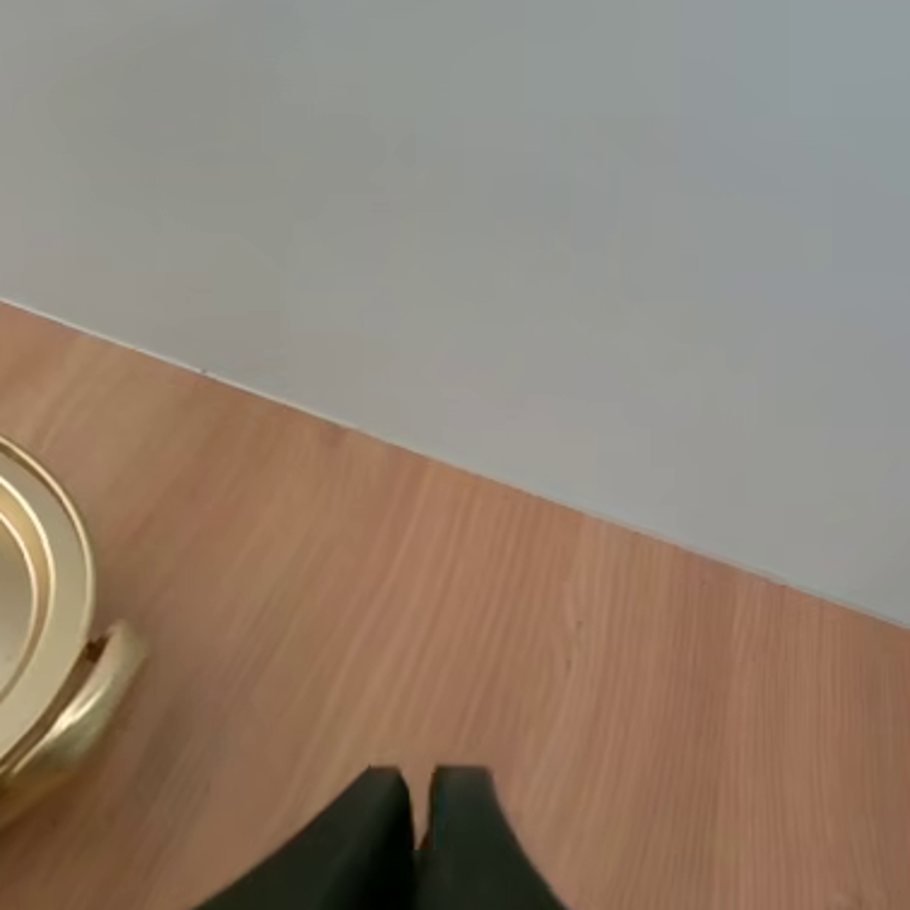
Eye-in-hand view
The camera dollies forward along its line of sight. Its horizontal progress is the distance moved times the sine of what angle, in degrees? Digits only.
49

